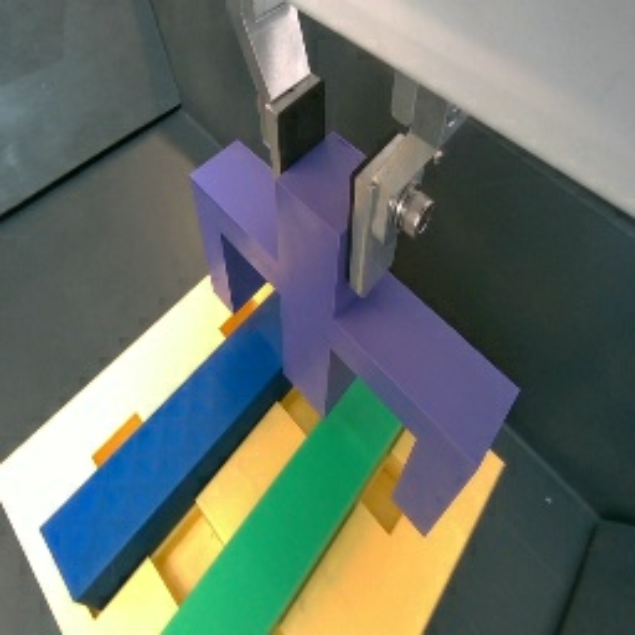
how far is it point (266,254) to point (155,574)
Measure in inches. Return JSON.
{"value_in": 6.0}
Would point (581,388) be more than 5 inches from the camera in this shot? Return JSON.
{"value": true}
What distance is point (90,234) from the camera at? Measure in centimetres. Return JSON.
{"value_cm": 38.8}
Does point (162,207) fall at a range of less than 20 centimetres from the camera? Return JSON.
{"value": false}
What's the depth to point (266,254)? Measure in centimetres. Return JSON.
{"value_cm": 16.9}
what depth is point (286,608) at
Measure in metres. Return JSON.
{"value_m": 0.196}
